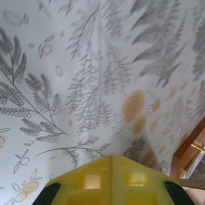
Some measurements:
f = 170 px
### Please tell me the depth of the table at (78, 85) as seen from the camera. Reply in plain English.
Looks like 5.2 in.

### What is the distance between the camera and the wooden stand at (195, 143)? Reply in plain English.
Estimated at 17.7 in.

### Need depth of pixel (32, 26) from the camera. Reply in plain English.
Looks like 3.7 in.

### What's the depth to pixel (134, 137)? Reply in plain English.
Depth: 9.1 in.

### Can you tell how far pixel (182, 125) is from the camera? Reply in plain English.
Roughly 14.2 in.

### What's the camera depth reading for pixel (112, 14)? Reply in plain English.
Somewhere near 5.0 in.

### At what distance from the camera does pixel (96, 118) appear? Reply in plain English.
6.4 in or so.

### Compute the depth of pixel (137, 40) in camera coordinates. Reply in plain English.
Somewhere near 6.1 in.

